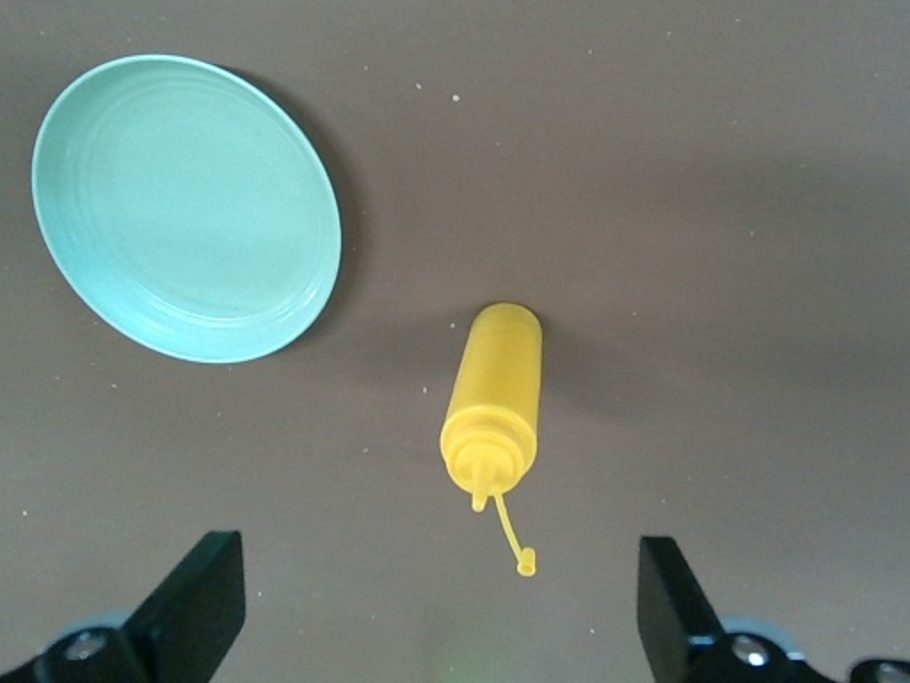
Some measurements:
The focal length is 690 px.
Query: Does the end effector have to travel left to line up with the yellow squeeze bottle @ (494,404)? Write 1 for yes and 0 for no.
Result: 0
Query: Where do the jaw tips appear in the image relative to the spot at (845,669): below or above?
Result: above
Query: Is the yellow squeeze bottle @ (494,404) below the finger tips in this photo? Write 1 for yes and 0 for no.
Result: 0
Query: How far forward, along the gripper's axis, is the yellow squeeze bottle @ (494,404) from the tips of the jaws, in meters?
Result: 0.174 meters
